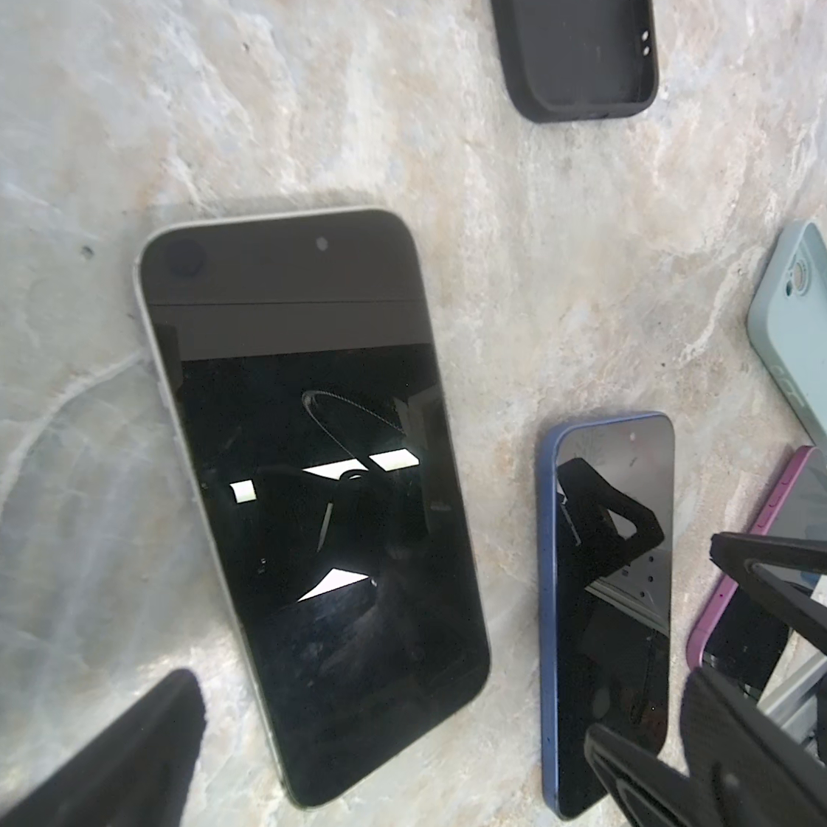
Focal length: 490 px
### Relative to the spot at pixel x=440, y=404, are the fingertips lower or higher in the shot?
lower

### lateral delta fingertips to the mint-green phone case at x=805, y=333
right 21.7 centimeters

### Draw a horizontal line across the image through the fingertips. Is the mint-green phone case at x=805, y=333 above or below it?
above

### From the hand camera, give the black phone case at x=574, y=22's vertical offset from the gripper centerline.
up 12.5 centimeters

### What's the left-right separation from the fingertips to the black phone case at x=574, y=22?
right 5.2 centimeters

